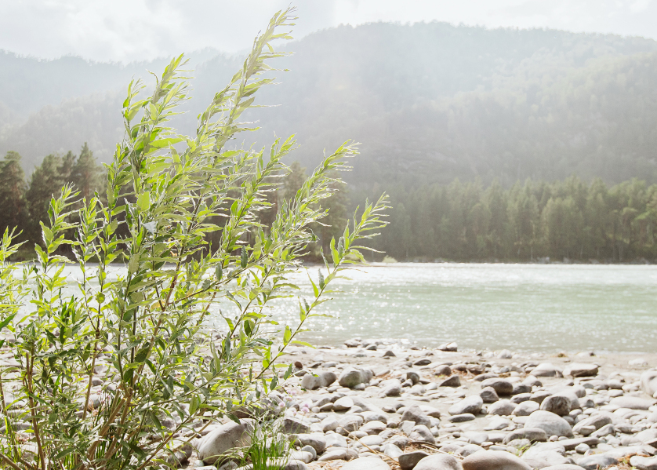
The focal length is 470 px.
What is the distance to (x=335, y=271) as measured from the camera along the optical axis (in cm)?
262

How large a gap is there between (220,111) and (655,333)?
55.6 feet

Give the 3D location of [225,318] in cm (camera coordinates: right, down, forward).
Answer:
(-53, 43, 241)

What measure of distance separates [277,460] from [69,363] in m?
1.79

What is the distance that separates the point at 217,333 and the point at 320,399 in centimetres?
430

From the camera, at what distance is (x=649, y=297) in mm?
25015

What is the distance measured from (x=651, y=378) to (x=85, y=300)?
856cm

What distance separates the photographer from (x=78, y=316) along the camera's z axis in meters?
2.52

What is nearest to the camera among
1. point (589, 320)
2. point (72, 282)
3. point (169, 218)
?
point (169, 218)

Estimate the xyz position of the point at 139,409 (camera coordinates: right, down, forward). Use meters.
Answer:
(-0.94, 0.86, 2.31)

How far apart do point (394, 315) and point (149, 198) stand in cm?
1758

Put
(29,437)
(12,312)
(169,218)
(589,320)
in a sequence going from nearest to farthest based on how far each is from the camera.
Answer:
(169,218) → (12,312) → (29,437) → (589,320)

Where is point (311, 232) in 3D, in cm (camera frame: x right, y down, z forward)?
(-10, -1, 264)

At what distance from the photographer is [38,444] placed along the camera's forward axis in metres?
2.59

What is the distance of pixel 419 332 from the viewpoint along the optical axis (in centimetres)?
1520

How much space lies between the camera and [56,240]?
2731mm

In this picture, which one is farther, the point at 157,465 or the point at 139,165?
the point at 157,465

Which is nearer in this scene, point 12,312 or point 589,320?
point 12,312

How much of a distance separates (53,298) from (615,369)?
34.2ft

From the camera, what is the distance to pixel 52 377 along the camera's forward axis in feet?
9.11

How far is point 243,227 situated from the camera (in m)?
2.57

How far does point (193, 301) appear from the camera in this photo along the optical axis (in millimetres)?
2432

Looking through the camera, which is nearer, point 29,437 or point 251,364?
point 251,364
